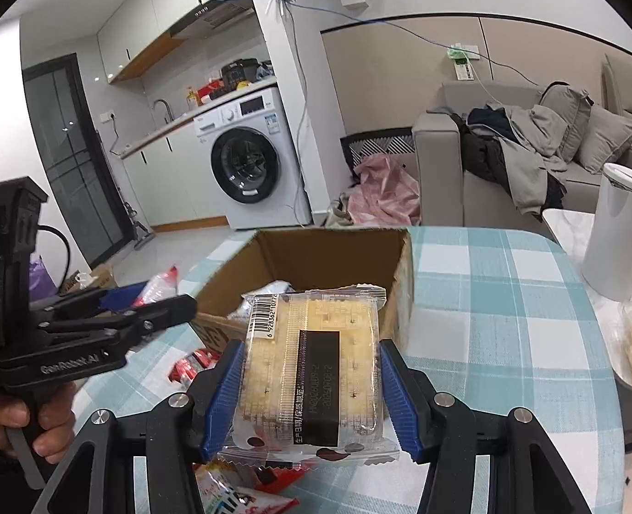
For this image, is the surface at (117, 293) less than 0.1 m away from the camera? No
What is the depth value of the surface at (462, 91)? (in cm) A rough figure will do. 126 cm
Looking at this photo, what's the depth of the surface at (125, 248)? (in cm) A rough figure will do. 223 cm
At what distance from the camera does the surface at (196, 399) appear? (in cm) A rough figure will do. 7 cm
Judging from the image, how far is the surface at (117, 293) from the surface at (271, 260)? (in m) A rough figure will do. 0.22 m
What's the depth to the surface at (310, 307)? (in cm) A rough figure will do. 12 cm
